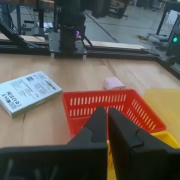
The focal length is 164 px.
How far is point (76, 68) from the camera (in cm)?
50.4
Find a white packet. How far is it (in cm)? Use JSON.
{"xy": [26, 92], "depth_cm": 33.1}
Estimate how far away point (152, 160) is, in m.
0.050
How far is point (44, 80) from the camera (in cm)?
37.3
